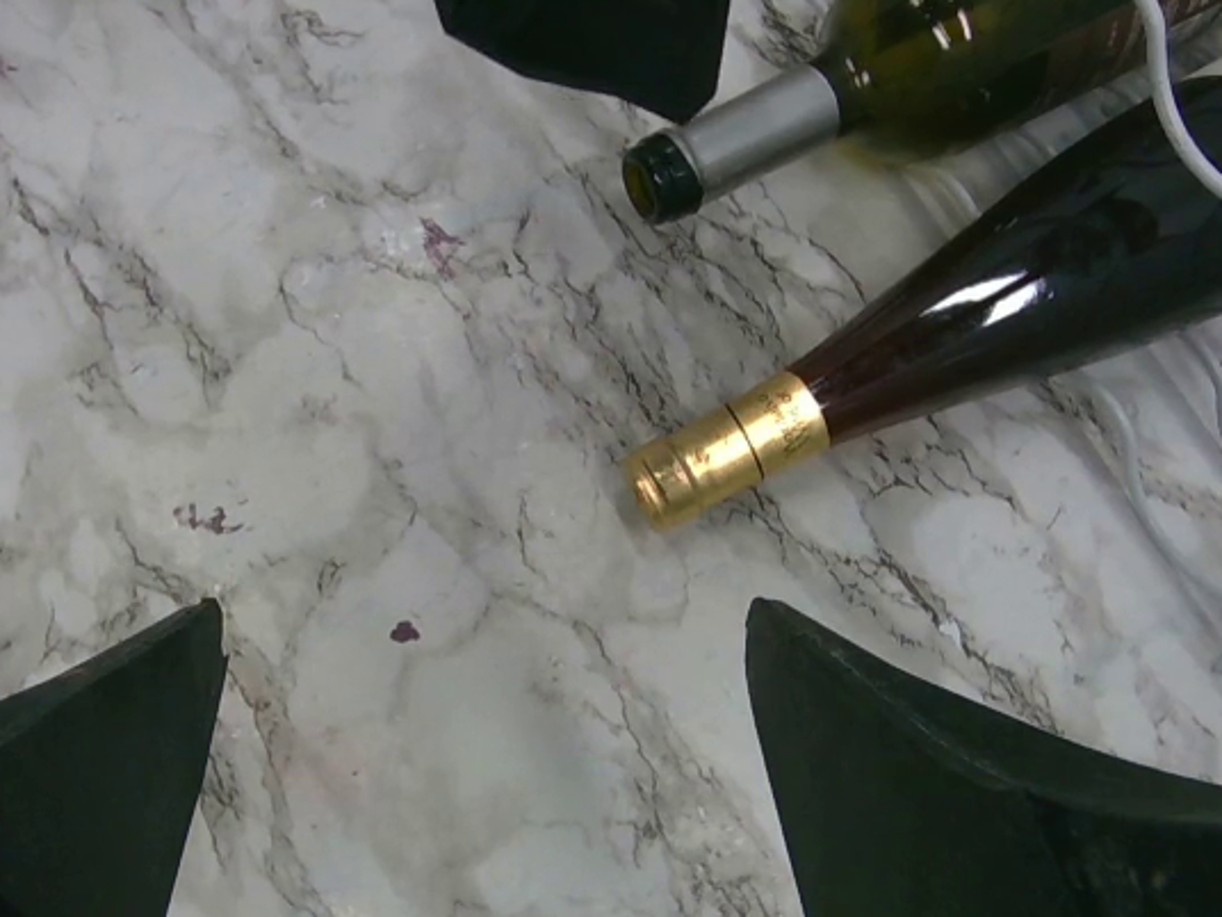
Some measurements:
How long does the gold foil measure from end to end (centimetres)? 6.4 cm
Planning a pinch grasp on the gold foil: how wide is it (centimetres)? 2.6 cm
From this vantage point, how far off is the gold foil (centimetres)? 28.2 cm
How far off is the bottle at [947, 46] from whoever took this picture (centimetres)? 28.3 cm
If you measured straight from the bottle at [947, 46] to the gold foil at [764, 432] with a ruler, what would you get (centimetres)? 13.8 cm
